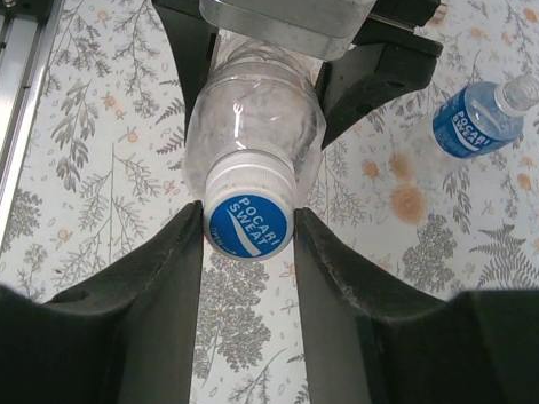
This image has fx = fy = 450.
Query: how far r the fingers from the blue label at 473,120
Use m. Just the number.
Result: 0.306
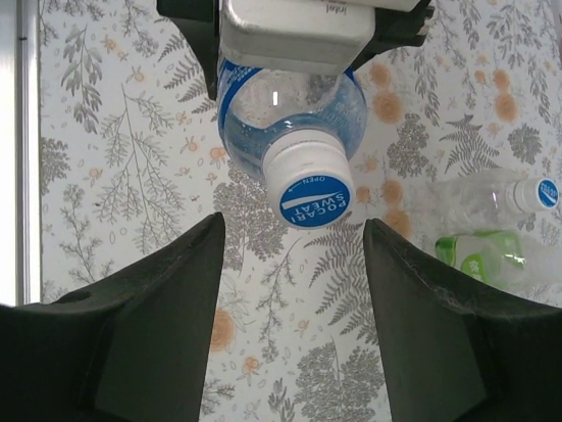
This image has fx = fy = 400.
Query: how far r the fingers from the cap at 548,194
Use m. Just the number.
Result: 0.302
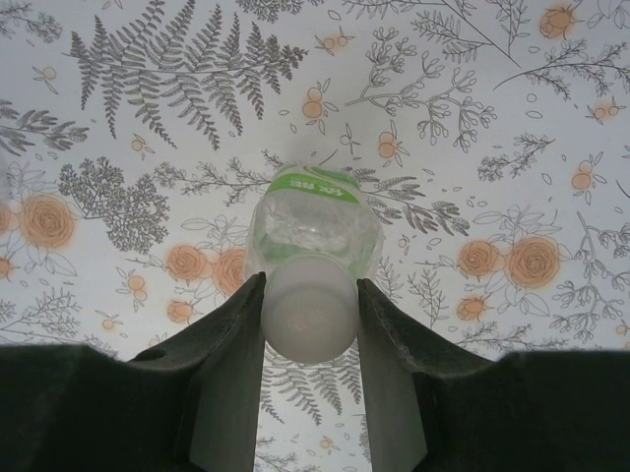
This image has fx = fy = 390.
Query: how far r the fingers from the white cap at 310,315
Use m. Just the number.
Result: 0.022
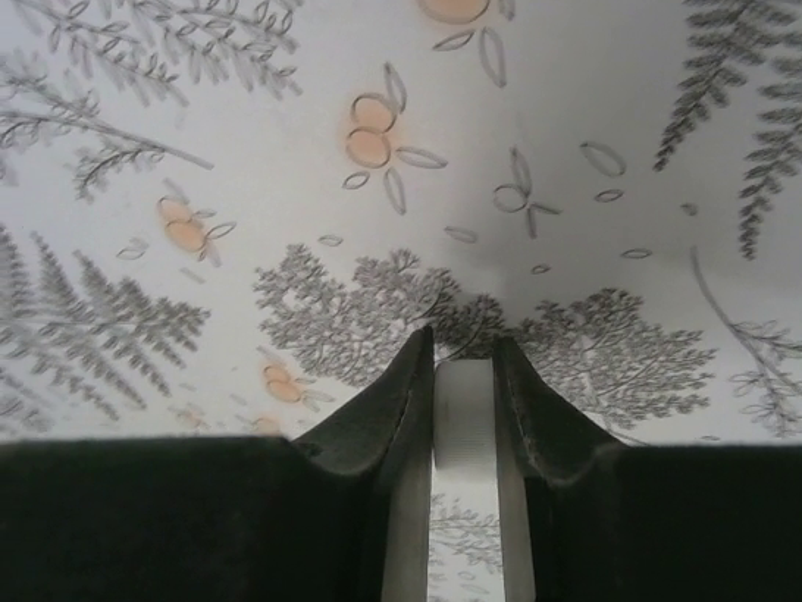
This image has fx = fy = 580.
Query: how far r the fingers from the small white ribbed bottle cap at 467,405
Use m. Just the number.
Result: 0.018
